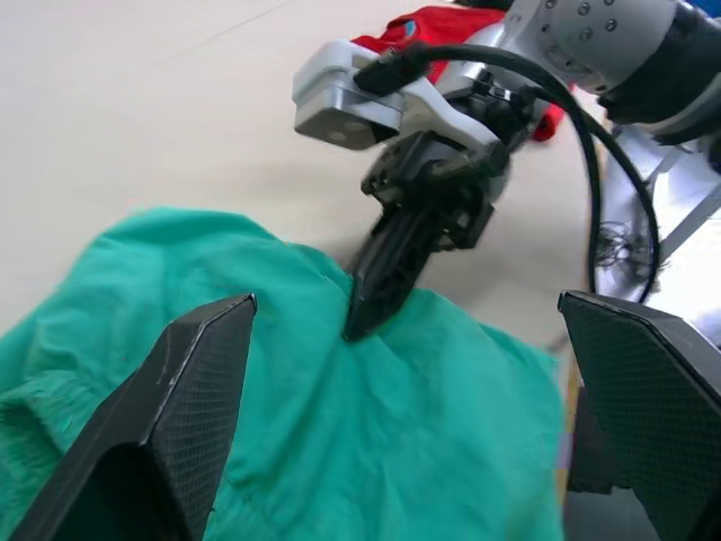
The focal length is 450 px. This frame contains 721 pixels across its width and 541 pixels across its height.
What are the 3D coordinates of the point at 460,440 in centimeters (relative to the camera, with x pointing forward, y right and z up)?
(17.0, 3.9, -6.7)

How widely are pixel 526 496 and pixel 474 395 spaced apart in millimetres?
41

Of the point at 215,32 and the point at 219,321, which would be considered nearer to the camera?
the point at 219,321

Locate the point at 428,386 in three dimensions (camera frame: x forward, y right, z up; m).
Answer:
(0.187, 0.029, -0.050)

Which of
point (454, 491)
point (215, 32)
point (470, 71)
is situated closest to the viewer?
point (454, 491)

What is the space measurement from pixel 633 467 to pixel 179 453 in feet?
0.25

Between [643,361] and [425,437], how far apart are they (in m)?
0.11

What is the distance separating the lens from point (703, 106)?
0.22 metres

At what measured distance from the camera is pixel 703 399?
2.35 inches

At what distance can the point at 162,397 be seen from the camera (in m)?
0.06

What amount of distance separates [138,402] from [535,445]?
167 mm

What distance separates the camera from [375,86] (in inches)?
6.91

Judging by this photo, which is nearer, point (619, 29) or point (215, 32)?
point (619, 29)

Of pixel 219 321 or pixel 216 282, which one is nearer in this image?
pixel 219 321

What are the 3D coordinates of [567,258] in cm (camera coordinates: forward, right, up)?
(28.6, 13.6, 0.6)

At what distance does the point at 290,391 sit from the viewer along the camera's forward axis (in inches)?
6.66

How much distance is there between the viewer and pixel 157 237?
0.21 m

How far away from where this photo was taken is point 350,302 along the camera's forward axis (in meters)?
0.20

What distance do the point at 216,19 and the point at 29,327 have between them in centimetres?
40.8

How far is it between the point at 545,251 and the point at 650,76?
0.11 meters

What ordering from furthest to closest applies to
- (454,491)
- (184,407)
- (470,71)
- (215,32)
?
1. (215,32)
2. (470,71)
3. (454,491)
4. (184,407)

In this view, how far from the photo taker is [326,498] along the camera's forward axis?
0.15 metres

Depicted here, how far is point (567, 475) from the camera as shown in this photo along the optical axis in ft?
0.59
